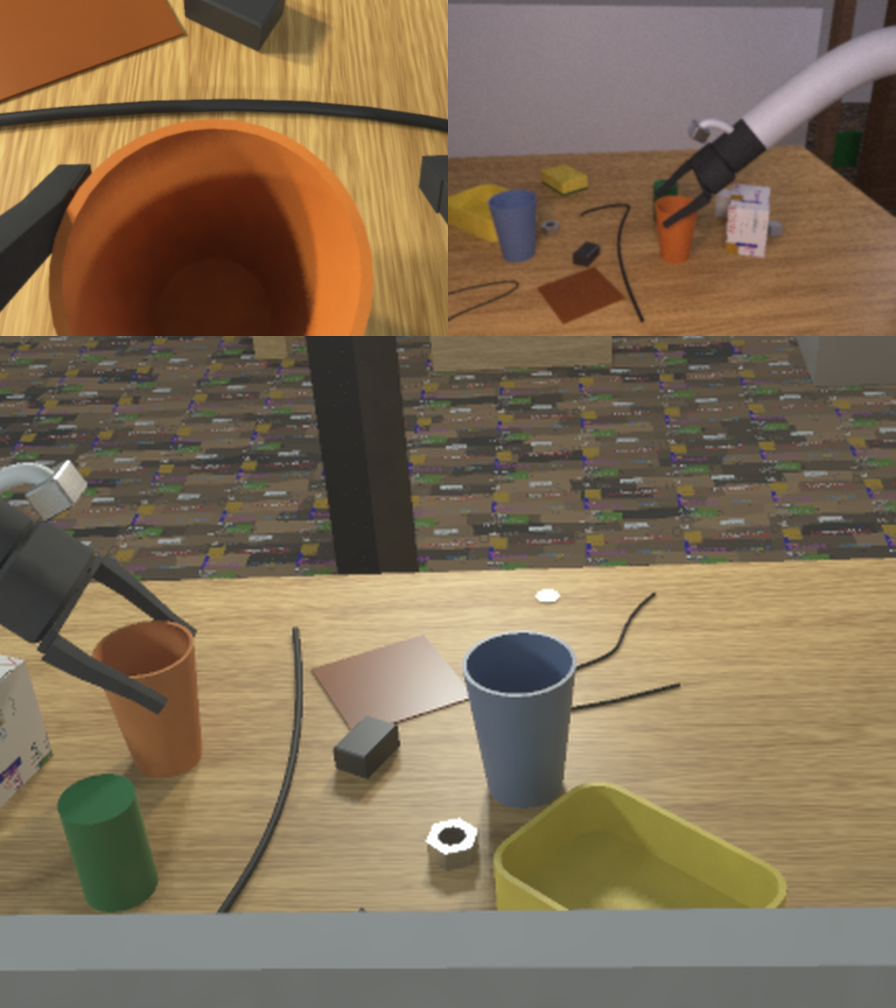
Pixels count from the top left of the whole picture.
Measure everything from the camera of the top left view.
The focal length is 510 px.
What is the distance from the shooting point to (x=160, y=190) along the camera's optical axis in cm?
15.7

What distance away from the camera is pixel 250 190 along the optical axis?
0.534ft

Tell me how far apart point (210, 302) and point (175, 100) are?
102mm

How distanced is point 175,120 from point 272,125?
4.9 centimetres

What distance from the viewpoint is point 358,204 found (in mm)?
238

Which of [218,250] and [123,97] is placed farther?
[123,97]

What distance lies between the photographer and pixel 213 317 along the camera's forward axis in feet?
0.70

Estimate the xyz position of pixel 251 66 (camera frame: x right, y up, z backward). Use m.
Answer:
(0.015, 0.054, -0.268)

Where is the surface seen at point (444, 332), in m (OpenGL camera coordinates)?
(0.094, -0.070, -0.216)

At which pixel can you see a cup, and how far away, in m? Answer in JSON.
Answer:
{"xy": [211, 256], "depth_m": 0.221}

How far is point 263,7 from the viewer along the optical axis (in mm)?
255

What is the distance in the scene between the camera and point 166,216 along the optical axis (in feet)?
0.57

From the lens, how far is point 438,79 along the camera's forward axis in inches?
10.53

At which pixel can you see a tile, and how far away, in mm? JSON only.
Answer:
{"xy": [55, 5], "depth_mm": 278}

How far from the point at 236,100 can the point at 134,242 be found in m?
0.11

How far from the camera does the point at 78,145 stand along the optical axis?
247 millimetres

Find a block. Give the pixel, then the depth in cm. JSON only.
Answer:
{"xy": [234, 3], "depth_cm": 25.6}

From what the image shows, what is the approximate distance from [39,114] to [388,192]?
0.562 feet
